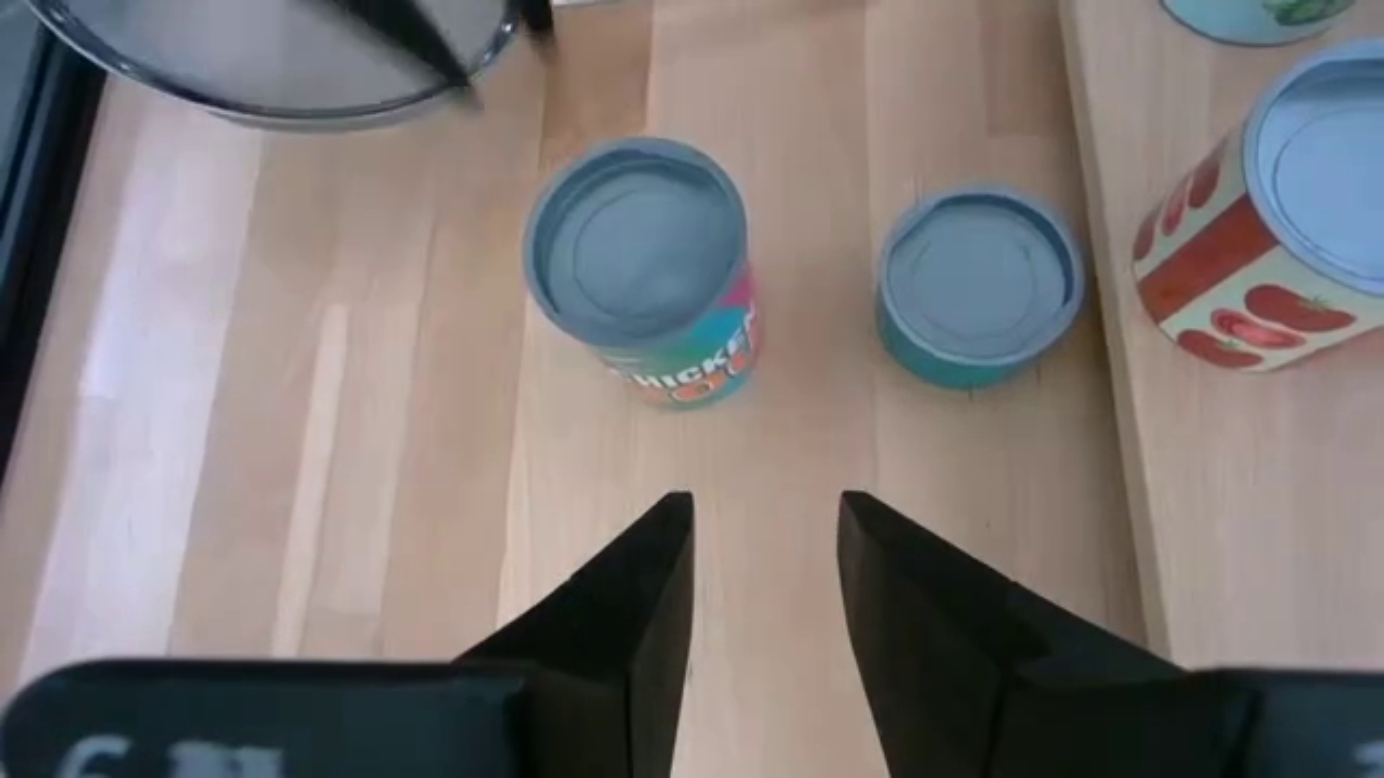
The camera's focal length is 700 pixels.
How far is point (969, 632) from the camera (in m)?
0.064
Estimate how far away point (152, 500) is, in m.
0.294
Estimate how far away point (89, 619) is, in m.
0.286
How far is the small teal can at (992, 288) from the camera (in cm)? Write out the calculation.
Actual size ≈ 6.5 cm
Edge pixels: (879, 288), (1084, 288)
Size in the image = 1084 - 879 = 205 px
Distance from the camera = focal length · actual size / size in the image = 700 · 6.5 / 205 = 22.2 cm
